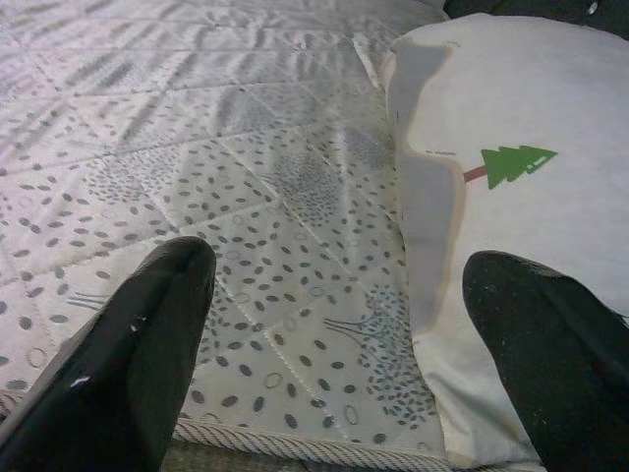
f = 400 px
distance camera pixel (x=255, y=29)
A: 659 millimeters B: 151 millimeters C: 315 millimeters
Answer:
A
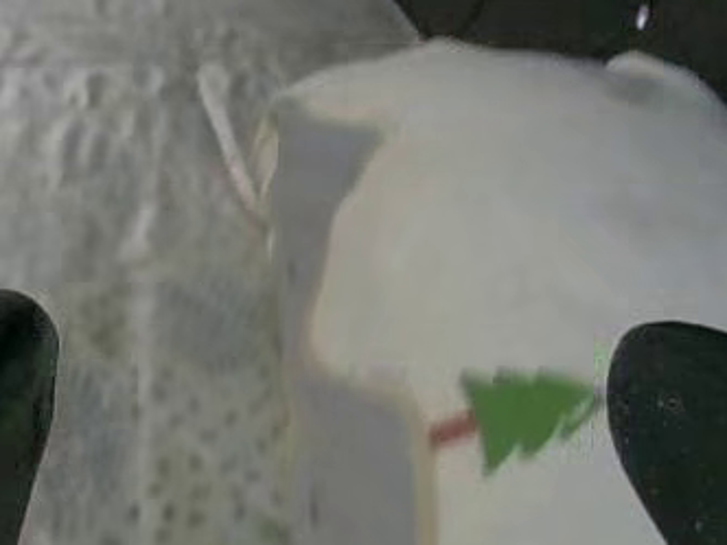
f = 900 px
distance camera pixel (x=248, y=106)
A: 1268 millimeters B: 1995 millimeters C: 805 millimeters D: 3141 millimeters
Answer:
C
